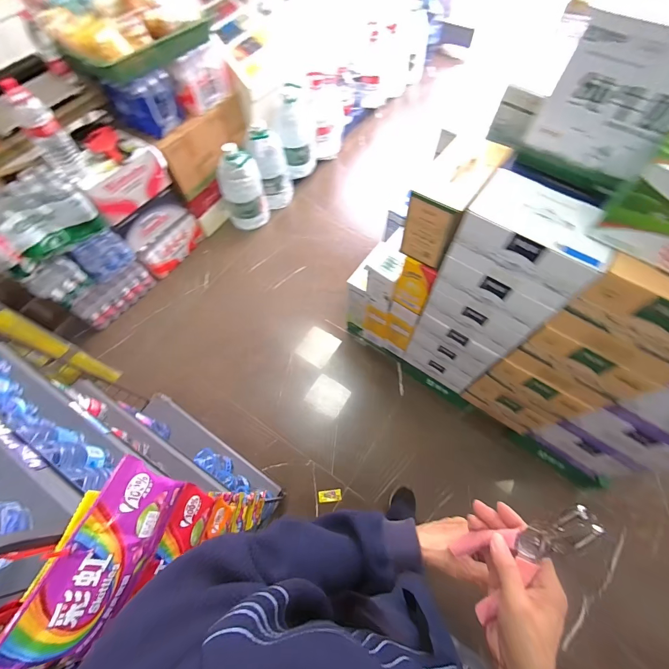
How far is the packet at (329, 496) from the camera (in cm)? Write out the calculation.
Edges: (317, 498), (342, 494)
Physical size ≈ 10.3 cm
Apparent size = √((342 - 317)² + (498 - 494)²) = 25 px
Focal length ≈ 320 px
Distance from the camera = focal length × physical size / apparent size = 320 × 10.3 / 25 = 131.8 cm
